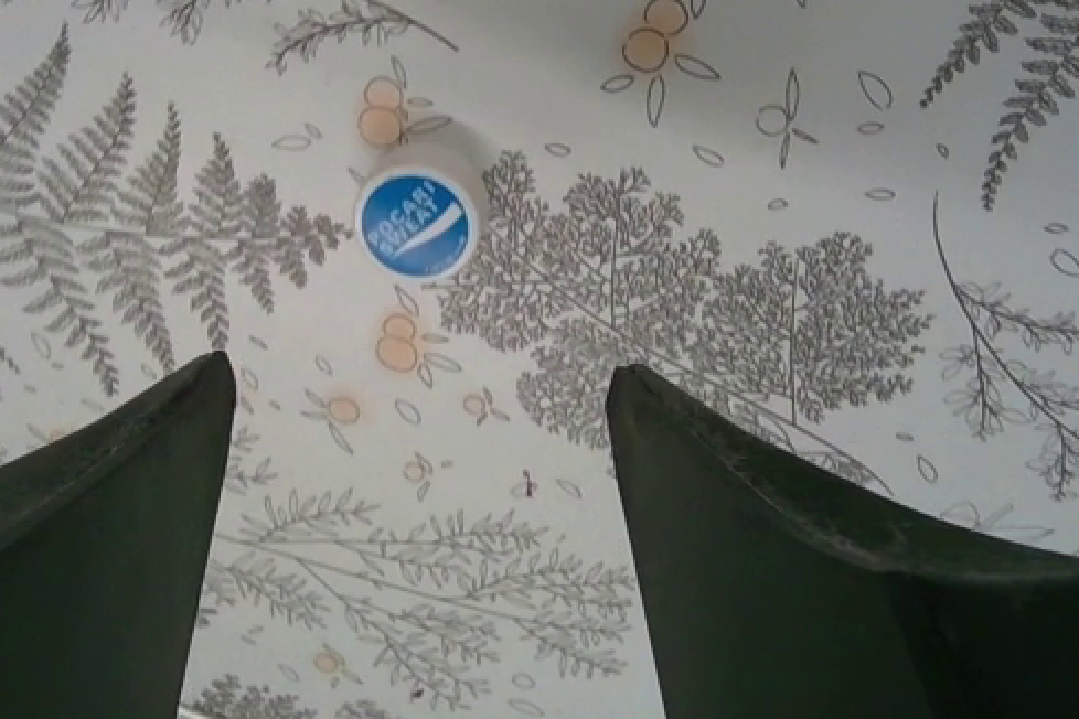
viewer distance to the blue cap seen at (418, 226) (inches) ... 7.6
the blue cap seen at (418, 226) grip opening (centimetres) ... 2.5
